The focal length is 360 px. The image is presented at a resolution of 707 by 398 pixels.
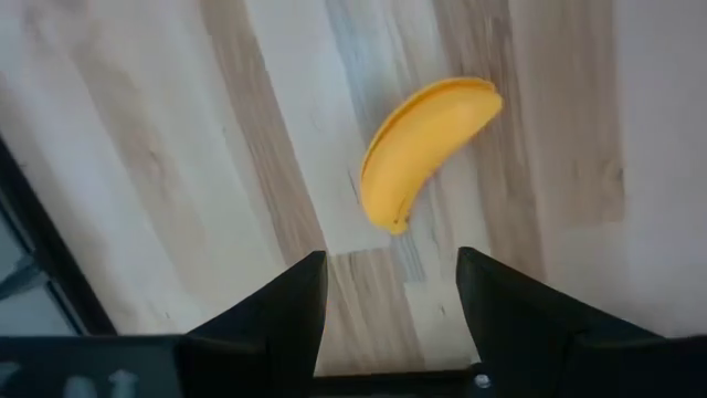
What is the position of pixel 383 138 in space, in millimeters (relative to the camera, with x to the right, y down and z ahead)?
(14, -33, 185)

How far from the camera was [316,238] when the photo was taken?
24.0 centimetres

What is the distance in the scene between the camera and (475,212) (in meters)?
0.210

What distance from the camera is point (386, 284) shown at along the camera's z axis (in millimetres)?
242

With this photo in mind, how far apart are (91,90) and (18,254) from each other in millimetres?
156

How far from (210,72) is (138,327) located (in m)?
0.237

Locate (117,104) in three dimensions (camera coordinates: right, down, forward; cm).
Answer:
(-16.0, -6.6, 23.7)

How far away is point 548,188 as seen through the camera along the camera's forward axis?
0.644 ft

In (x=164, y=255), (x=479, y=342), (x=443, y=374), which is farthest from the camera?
(x=164, y=255)

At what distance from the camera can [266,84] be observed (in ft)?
0.689

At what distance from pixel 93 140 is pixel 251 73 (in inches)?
5.35

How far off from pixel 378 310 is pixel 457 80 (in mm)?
158

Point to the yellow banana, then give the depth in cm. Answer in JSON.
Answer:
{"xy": [425, 149], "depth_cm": 17.7}

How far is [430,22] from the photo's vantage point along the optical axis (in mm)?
180

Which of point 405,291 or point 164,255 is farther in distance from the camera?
point 164,255

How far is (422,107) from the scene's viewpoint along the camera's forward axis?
174 mm

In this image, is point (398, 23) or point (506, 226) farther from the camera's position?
point (506, 226)

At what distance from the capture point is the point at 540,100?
7.15 inches
